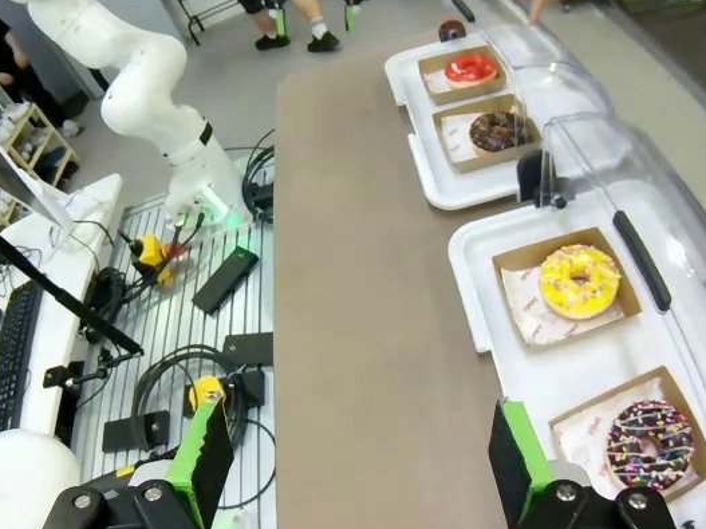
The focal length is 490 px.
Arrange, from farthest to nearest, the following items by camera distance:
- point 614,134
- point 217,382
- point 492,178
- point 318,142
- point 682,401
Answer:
point 318,142, point 217,382, point 492,178, point 614,134, point 682,401

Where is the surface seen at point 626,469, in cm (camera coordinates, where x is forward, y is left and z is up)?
(37.1, -25.4, -18.6)

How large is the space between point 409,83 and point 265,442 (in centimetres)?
68.9

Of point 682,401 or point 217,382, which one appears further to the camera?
point 217,382

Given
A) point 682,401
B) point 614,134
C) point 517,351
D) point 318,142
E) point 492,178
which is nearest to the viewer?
point 682,401

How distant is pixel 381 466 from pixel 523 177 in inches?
15.68

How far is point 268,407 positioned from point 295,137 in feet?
1.633

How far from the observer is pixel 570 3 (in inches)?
101.67

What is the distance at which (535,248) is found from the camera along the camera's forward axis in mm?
563

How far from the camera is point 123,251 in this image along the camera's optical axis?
1112 mm

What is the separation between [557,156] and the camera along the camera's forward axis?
1.775ft

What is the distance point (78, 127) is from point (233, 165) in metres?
3.613

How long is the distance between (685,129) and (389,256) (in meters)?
1.860

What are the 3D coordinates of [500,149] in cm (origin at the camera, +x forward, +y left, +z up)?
(68.6, -21.9, 17.1)

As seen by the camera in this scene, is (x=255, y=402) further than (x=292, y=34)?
No

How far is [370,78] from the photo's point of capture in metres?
0.954

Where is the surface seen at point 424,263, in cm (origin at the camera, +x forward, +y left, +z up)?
(63.8, -9.4, 0.2)

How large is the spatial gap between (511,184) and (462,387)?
0.288 metres

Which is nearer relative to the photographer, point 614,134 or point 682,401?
point 682,401

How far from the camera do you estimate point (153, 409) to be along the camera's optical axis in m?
0.801

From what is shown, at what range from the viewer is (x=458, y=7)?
25.21 inches

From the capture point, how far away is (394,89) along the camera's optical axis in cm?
85.7

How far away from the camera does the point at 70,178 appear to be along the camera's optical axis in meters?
3.262
